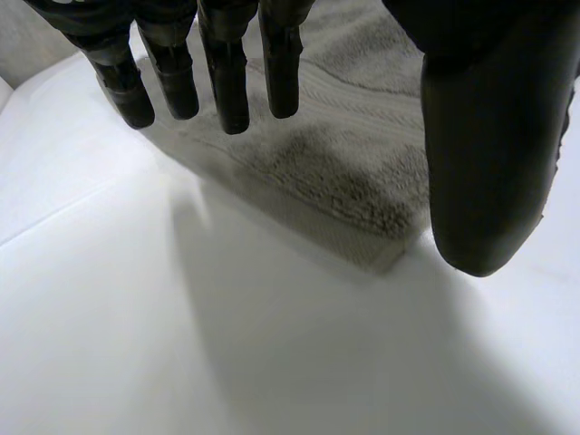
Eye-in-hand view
Please tell me whether the point at (284,124) or the point at (43,68) is farther from the camera. -> The point at (43,68).
Between the point at (66,41) and the point at (275,221), which is at greater depth? -> The point at (66,41).
What depth does the camera see the point at (29,59) at in millimetres? Roughly is fine. -> About 637 mm.
